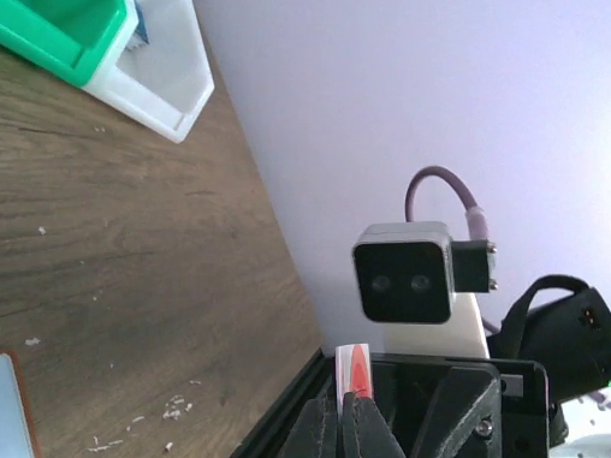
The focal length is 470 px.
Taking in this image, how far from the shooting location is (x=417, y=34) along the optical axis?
71.5 centimetres

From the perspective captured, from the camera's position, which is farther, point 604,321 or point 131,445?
point 131,445

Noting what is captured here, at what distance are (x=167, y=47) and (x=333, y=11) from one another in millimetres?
342

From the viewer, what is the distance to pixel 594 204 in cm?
64.6

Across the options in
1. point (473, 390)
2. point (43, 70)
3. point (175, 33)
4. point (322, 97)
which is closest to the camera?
point (473, 390)

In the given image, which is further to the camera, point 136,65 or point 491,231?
point 491,231

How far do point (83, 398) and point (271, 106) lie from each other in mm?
579

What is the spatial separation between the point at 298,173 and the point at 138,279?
42.4 centimetres

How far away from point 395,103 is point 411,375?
0.592 m

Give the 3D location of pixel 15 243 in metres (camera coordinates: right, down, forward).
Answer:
(-0.181, 0.009, 0.304)

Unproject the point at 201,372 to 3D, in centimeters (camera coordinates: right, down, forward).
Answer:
(-9.4, 12.9, 42.6)

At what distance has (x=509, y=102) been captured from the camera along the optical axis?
678 mm

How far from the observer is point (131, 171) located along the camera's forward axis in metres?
0.446

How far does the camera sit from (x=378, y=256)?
206mm

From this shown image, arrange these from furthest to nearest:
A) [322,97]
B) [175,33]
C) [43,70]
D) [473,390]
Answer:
[322,97] > [175,33] > [43,70] > [473,390]

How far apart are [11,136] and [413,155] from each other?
537mm

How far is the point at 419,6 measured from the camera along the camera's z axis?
2.339ft

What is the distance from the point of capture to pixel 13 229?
1.009ft

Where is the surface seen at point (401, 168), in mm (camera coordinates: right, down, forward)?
(149, -93, 732)

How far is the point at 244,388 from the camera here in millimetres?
480

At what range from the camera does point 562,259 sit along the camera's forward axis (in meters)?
0.666

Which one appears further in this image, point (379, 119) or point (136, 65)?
point (379, 119)

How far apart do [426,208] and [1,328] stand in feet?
1.899
